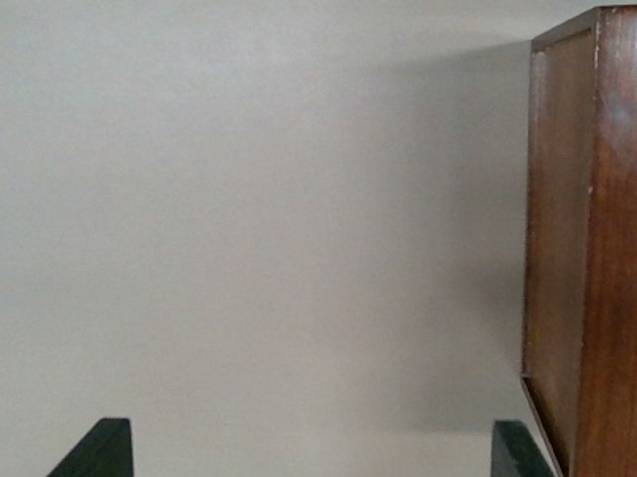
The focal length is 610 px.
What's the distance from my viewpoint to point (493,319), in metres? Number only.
0.628

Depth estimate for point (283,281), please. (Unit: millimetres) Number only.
653

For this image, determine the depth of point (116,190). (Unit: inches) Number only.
25.9

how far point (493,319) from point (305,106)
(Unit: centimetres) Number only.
29.1

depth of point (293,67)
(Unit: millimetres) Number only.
603

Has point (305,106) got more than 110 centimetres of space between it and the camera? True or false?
False.

